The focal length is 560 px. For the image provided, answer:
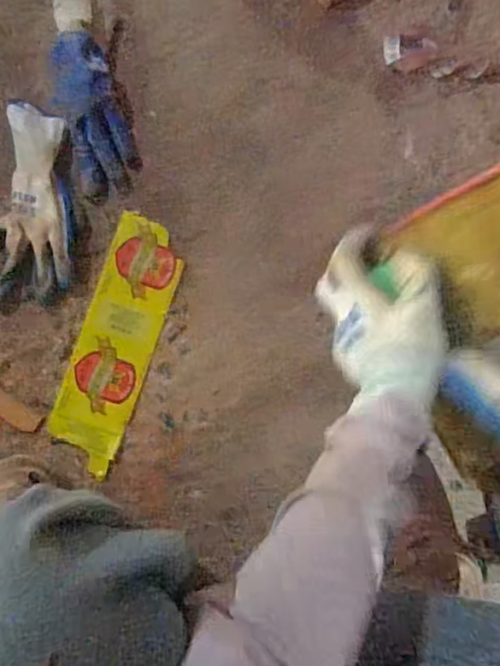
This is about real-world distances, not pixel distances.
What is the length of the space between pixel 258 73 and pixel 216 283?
241mm

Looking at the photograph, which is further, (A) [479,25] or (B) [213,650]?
(A) [479,25]

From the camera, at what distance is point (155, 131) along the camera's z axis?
1.948 feet

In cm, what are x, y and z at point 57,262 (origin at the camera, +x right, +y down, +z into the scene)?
(-20.1, -7.4, 55.4)

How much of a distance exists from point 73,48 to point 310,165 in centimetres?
28.3

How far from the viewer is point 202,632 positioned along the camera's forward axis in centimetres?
29.8

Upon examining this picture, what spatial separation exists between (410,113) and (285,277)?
237 mm

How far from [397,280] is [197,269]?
9.34 inches

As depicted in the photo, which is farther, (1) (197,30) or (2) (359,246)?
(1) (197,30)

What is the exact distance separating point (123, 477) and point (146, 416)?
6.8 cm

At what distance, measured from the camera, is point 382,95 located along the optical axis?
65.7 centimetres

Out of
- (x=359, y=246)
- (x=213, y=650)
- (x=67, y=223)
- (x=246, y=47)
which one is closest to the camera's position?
(x=213, y=650)

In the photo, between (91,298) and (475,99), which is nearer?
(91,298)

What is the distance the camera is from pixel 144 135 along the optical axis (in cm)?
59.0

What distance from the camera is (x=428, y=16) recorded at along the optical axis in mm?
651

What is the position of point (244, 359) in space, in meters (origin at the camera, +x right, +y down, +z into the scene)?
(-0.012, 0.026, 0.629)

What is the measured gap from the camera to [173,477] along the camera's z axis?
60.4 centimetres

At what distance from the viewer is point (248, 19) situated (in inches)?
24.20

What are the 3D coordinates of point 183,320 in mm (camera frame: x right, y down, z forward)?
(-77, -15, 613)

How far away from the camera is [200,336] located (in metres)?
0.618

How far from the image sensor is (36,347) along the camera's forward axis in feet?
1.879

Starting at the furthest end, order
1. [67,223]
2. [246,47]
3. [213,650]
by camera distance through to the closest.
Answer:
[246,47] > [67,223] > [213,650]

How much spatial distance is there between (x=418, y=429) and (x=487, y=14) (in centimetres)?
51.9
